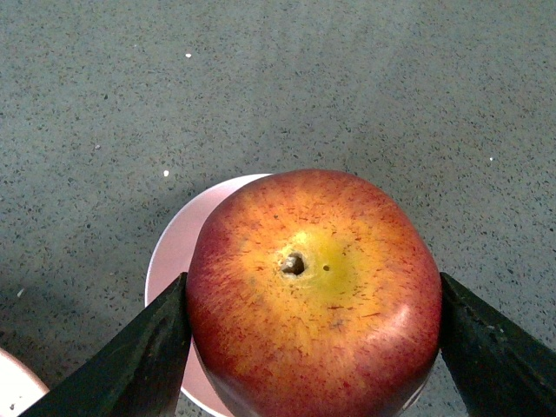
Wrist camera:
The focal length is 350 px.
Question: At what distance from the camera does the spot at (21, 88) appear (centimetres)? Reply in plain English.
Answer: Looks like 25.0 cm.

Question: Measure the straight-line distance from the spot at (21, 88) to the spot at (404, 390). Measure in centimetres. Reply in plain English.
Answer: I'd say 30.6 cm.

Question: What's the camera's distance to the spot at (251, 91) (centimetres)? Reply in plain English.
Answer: Estimated at 27.6 cm.

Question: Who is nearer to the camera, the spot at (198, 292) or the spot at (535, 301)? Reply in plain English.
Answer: The spot at (198, 292).

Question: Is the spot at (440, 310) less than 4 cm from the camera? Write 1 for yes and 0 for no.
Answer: 0

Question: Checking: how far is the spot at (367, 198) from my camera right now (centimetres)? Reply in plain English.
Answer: It's roughly 8.9 cm from the lens.

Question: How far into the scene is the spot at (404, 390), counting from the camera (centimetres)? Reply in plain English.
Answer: 7.7 cm, roughly.

